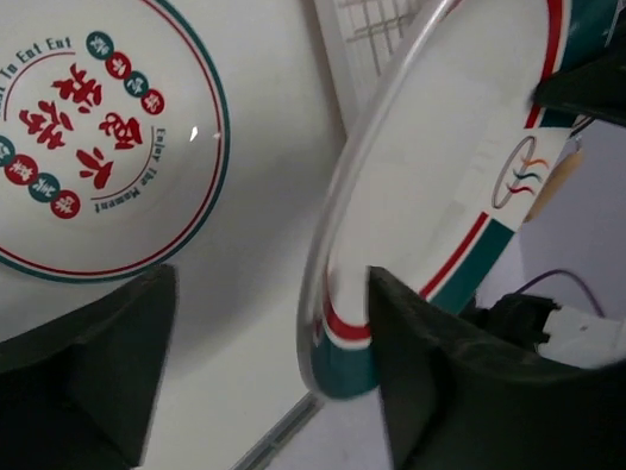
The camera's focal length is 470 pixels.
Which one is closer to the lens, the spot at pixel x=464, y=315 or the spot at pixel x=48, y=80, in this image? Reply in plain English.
That would be the spot at pixel x=48, y=80.
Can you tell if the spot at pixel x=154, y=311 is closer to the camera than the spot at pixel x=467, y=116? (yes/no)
Yes.
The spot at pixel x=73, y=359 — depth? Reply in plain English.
Somewhere near 7.8 cm.
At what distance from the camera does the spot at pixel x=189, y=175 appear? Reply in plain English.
Somewhere near 33.6 cm.
